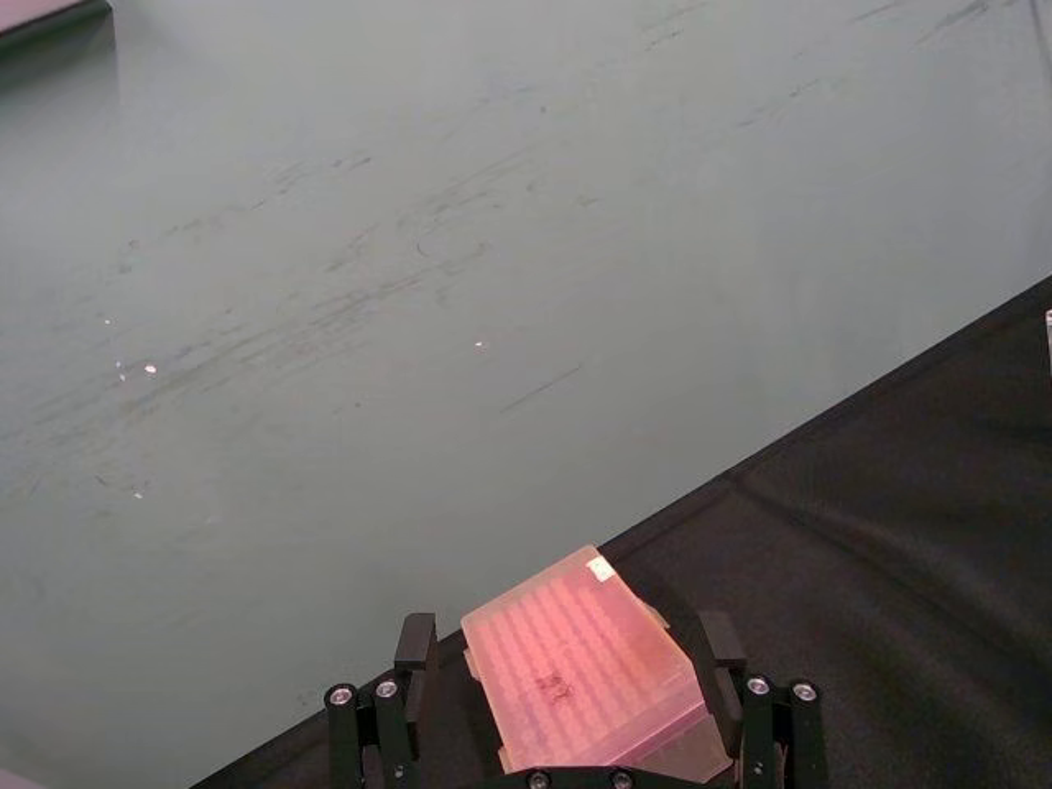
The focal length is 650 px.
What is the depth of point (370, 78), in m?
0.642
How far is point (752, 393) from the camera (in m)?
0.883
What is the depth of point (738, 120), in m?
0.782
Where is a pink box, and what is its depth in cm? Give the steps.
Location: (579, 666)
Opposite edges: (497, 721), (663, 625)
Size in pixels = √((663 − 497)² + (721 − 625)²) = 192 px
Physical size ≈ 7.7 cm
Depth = focal length × physical size ÷ size in pixels = 650 × 7.7 ÷ 192 = 26.1 cm
